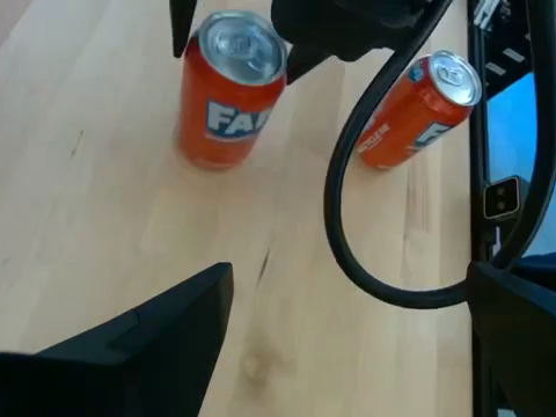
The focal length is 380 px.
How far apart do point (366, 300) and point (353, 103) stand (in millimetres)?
213

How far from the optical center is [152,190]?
0.31 meters

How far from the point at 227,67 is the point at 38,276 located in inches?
7.36

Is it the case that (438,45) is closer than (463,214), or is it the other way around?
(463,214)

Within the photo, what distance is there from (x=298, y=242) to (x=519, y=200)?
0.24m

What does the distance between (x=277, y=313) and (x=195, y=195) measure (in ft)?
0.39

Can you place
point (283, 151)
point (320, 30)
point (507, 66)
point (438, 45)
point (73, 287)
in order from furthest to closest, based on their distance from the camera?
point (507, 66), point (438, 45), point (283, 151), point (73, 287), point (320, 30)

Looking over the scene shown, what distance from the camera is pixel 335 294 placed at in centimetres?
33.1

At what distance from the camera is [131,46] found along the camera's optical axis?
34.1 centimetres

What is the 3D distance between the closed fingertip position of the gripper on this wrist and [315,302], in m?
0.22

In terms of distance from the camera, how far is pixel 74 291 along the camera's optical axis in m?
0.27

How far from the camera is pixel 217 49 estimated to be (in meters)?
0.23

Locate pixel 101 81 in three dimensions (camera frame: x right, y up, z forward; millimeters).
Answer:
(-144, 104, 321)

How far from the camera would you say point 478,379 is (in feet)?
1.16

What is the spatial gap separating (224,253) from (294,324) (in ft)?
0.27

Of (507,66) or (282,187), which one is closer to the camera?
(282,187)

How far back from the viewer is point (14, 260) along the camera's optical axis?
0.26 metres

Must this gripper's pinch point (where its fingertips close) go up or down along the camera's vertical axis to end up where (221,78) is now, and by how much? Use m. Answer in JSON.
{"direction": "up", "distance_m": 0.097}

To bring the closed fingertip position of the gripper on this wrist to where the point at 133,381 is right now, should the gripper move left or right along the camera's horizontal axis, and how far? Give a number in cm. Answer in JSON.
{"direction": "left", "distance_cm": 4.3}

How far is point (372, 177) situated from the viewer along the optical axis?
0.39 m

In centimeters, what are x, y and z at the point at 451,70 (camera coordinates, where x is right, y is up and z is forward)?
(14.2, 11.3, 29.5)

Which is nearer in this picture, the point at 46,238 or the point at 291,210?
the point at 46,238

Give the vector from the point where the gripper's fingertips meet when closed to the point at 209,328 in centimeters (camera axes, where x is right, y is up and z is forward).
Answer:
(-3.6, -0.8, -1.8)

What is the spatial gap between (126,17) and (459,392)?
0.47 m

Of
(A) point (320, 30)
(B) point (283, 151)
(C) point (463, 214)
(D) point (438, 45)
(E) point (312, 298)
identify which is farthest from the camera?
(D) point (438, 45)

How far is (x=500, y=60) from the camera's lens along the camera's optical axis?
27.52 inches

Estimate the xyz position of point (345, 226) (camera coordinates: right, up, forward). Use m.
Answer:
(0.066, -0.017, 0.357)
